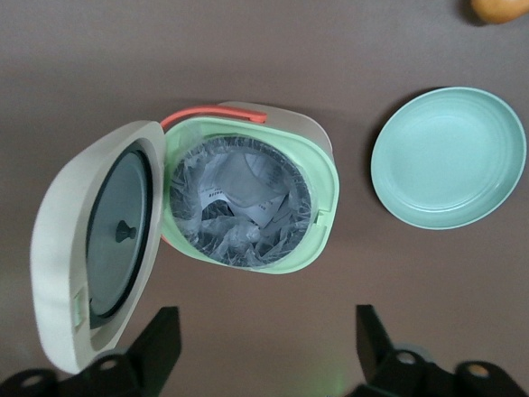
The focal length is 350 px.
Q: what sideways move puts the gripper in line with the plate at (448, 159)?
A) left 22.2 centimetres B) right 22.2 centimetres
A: B
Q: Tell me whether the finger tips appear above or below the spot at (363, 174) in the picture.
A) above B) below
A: B
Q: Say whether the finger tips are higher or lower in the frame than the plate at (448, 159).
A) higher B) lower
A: B
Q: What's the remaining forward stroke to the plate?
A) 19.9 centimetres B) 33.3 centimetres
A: B
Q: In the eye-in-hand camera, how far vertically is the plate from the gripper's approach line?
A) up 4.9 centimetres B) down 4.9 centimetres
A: A
